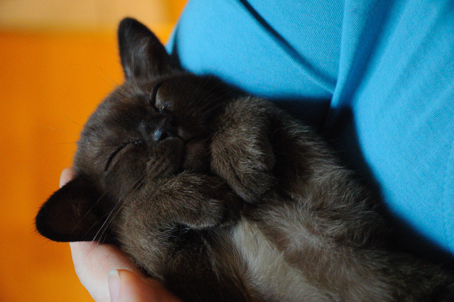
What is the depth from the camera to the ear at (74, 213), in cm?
63.0
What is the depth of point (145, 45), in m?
0.637
